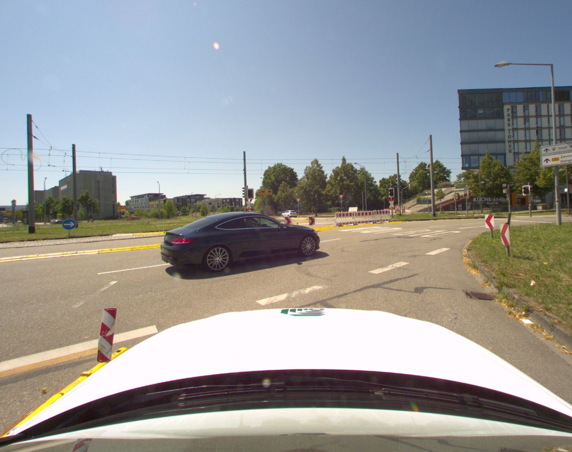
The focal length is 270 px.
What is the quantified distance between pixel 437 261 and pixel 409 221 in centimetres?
1672

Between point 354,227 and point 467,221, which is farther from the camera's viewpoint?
point 467,221

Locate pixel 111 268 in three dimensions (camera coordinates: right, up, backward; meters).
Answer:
(-4.54, -1.07, -7.38)

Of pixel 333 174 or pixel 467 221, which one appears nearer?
pixel 467 221

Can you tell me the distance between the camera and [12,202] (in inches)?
1948

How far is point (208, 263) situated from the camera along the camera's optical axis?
641cm

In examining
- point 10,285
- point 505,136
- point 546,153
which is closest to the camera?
point 10,285

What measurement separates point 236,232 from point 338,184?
50528 mm

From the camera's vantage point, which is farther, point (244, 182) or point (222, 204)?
point (222, 204)

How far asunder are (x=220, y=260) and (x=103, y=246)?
26.3 ft

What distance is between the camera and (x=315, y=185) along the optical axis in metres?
59.1

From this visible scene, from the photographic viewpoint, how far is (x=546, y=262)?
534 centimetres

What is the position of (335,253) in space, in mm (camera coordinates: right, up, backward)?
(1603, -837, -8469)

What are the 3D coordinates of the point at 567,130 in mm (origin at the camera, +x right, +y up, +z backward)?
(67744, 22497, -59612)

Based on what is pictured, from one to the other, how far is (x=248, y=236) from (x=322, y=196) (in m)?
52.8

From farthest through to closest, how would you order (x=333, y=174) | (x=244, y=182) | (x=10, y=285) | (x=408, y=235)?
(x=333, y=174)
(x=244, y=182)
(x=408, y=235)
(x=10, y=285)

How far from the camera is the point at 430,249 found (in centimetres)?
863

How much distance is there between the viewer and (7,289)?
5.76 metres

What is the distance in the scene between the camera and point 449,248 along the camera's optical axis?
877 cm

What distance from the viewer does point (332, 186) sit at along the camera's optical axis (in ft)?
185

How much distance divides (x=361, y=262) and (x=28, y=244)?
49.3 ft

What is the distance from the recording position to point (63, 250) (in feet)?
36.4

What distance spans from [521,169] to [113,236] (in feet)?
213
